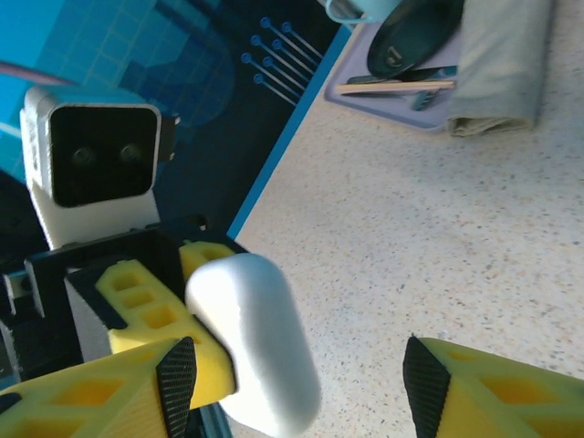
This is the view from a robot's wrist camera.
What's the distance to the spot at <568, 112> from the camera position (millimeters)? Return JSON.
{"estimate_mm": 298}
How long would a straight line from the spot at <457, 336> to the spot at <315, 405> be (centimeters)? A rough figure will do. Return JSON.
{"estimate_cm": 23}
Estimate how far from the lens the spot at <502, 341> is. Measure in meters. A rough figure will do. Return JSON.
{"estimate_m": 0.27}
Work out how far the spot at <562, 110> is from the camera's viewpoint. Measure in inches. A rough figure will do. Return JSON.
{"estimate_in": 12}
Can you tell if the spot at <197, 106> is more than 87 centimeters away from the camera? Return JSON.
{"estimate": false}
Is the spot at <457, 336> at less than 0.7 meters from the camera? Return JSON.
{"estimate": true}
